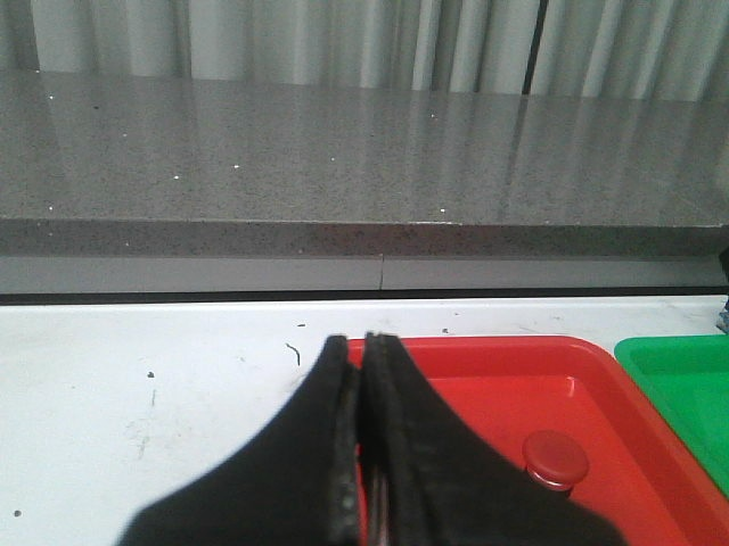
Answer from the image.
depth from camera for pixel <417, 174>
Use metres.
around 0.721m
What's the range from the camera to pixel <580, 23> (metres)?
around 1.183m
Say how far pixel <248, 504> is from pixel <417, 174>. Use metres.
around 0.675m
